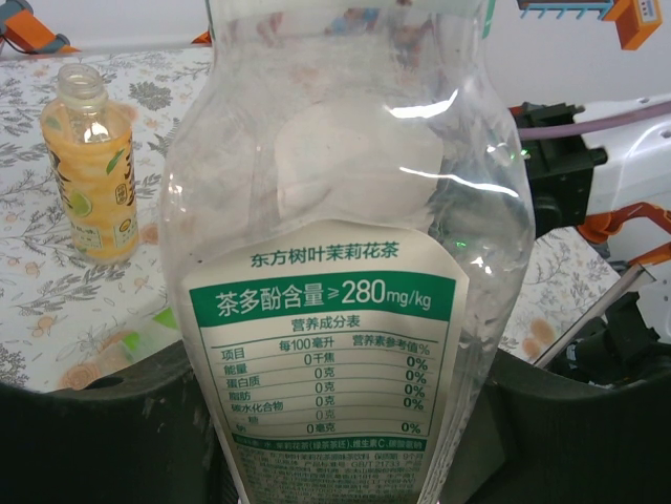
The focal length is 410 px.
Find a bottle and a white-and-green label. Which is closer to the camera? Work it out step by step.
Bottle: pixel (85, 126), depth ≈ 30.0 cm
White-and-green label: pixel (329, 320), depth ≈ 7.1 cm
Compare the depths: 7.1 < 30.0
Closer to the camera: white-and-green label
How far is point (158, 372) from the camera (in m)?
0.080
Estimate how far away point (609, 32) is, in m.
0.671
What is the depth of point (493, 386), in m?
0.073
